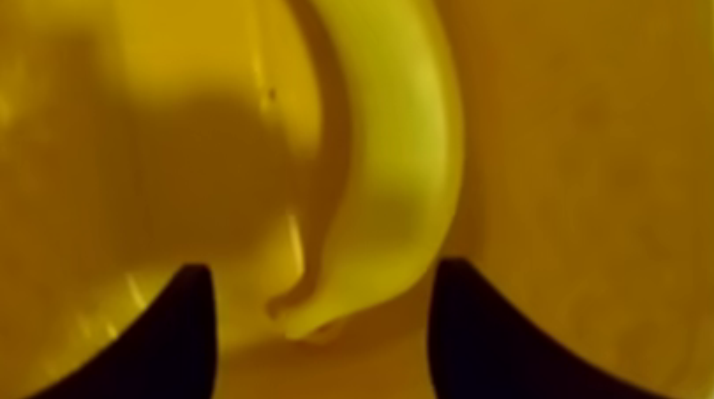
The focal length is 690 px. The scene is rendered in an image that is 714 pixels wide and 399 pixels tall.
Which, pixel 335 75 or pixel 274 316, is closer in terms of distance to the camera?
pixel 335 75

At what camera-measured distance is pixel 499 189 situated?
9.09 inches

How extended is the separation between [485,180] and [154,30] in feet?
0.406

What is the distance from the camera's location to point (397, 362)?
24.8cm

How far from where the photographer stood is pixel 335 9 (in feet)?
0.693

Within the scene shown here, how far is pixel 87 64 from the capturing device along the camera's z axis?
21.0cm

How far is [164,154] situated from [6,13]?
73 millimetres

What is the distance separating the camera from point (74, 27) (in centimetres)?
20.5

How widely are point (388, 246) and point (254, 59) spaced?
0.251ft

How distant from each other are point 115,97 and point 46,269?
2.43 inches

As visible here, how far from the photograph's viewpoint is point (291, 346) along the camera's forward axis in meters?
0.252

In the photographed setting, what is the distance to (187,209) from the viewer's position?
232 millimetres

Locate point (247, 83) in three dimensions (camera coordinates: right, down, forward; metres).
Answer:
(-0.037, -0.039, 0.225)

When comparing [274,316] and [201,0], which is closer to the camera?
[201,0]

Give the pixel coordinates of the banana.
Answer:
(386, 120)

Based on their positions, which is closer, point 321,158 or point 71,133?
point 71,133

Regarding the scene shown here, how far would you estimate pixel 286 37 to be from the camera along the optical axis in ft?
0.728

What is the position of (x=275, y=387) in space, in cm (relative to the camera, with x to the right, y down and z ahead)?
(-3.0, 7.2, 25.2)
